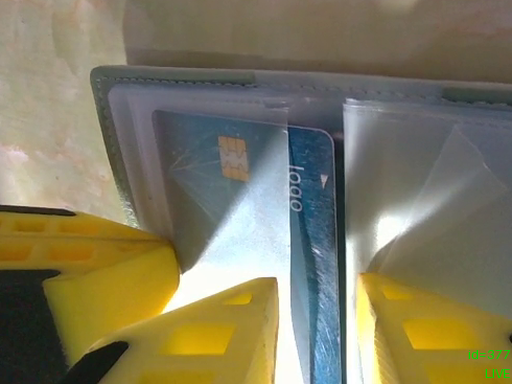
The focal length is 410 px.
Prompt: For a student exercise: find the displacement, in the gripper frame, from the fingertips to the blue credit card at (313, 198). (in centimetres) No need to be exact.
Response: left 0, up 2, forward 1

